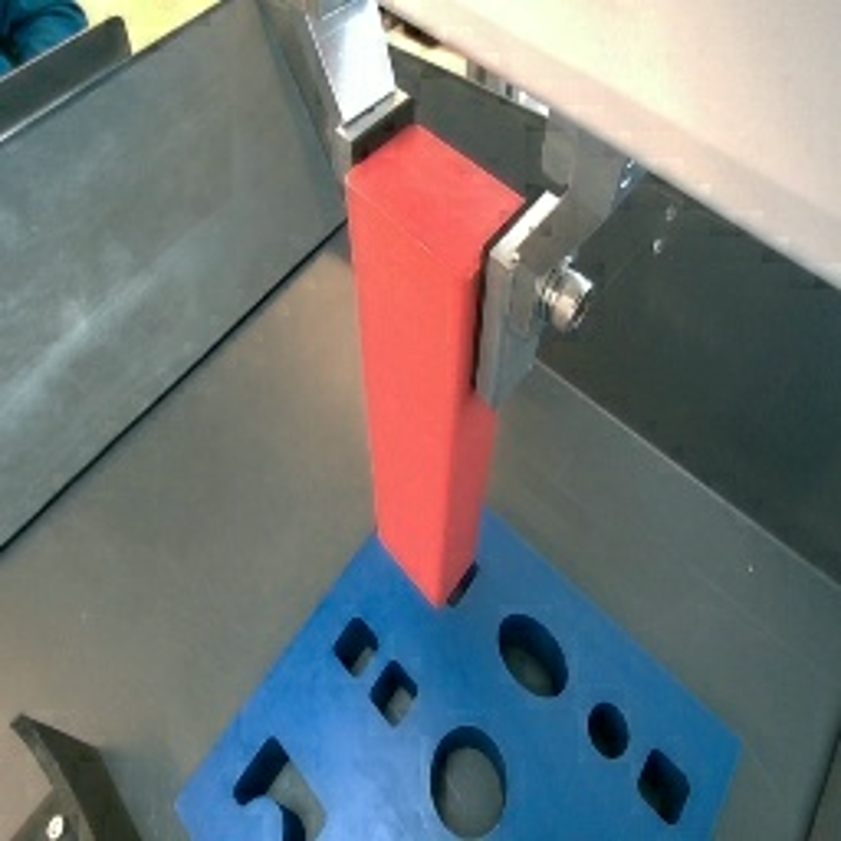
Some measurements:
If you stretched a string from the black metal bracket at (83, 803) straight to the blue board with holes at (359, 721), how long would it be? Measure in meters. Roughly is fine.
0.16 metres
